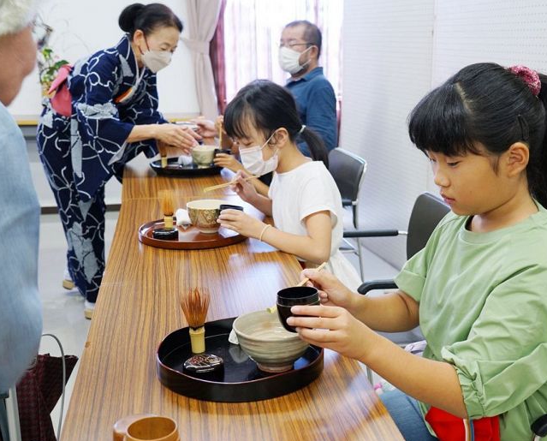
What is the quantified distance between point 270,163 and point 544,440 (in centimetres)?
116

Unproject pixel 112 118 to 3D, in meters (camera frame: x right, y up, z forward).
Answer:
(-0.68, 0.43, 2.84)

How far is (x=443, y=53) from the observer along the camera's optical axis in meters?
3.22

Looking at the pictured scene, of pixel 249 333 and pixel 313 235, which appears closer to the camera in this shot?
pixel 249 333

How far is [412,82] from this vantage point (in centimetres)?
359

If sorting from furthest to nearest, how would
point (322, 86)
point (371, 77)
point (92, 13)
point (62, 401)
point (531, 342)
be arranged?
1. point (92, 13)
2. point (371, 77)
3. point (322, 86)
4. point (62, 401)
5. point (531, 342)

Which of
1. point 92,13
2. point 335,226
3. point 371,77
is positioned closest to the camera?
point 335,226

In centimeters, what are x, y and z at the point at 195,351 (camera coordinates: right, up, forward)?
(-14, -24, 123)

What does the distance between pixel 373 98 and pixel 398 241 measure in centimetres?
90

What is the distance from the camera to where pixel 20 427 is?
1363 mm

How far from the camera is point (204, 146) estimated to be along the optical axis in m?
2.94

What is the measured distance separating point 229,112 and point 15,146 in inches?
48.4

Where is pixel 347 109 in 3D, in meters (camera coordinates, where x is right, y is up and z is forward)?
(0.50, 0.76, 4.61)

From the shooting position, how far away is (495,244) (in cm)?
118

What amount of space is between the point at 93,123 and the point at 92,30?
2.51 m

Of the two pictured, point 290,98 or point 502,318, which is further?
point 290,98

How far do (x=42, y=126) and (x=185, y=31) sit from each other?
226cm

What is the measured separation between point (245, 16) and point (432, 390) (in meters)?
4.53

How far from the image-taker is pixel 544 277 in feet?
3.53

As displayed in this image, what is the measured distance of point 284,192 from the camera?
2034 millimetres

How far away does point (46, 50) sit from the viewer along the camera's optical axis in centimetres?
478

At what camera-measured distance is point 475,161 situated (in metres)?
1.14

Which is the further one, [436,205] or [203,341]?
[436,205]
